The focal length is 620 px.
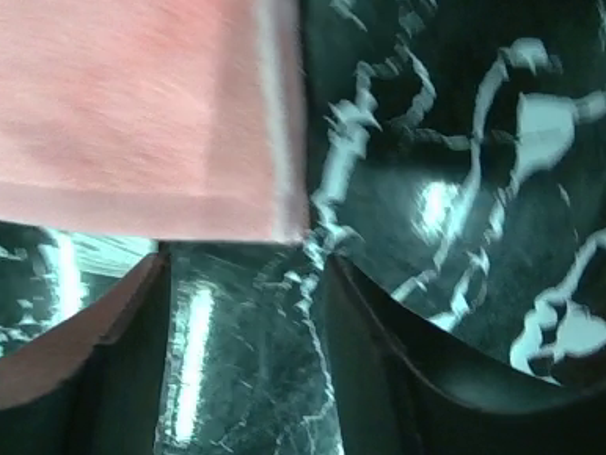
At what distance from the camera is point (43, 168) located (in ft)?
0.628

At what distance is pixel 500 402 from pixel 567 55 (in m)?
0.106

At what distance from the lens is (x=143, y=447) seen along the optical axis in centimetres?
11.8

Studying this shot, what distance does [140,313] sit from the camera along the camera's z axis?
109 millimetres

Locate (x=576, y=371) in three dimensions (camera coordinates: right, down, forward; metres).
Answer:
(0.079, 0.041, 0.188)

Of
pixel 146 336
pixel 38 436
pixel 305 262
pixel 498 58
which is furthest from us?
pixel 305 262

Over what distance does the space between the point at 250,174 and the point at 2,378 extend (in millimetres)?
106

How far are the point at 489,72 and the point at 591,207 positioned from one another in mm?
44

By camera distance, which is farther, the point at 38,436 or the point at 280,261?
the point at 280,261

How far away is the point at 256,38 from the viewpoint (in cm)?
15.4

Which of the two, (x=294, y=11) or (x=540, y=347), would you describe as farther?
(x=540, y=347)

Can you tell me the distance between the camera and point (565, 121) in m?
0.153

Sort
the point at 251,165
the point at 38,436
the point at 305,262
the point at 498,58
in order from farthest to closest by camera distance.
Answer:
1. the point at 305,262
2. the point at 251,165
3. the point at 498,58
4. the point at 38,436

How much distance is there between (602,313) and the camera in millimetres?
176

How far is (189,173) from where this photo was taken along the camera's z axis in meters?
0.177

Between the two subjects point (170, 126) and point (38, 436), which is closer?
point (38, 436)

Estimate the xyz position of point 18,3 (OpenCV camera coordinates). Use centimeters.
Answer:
(-8.2, -6.4, 16.6)

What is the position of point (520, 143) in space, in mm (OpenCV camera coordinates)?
(55, -21, 159)

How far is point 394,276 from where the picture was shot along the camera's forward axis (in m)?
0.189

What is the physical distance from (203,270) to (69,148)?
2.37 inches

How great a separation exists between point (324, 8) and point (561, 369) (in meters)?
0.125

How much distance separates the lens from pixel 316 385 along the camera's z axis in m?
0.221

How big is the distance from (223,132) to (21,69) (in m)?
0.067
